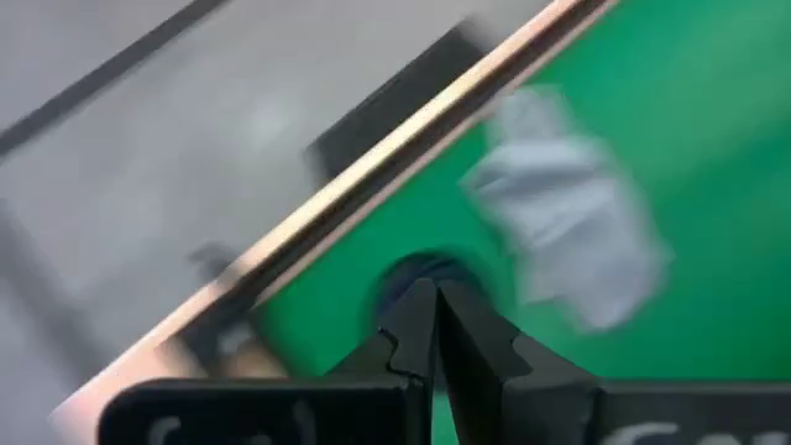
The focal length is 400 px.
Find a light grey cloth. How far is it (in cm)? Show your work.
Location: (548, 184)
Edge pixels: (506, 99), (619, 323)
Apparent size = √((619 - 506)² + (323 - 99)²) = 251 px
Physical size ≈ 29.5 cm
Distance from the camera = focal length · physical size / apparent size = 400 · 29.5 / 251 = 47.0 cm
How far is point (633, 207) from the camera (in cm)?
46.8
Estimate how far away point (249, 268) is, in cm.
45.2
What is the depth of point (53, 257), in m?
1.296
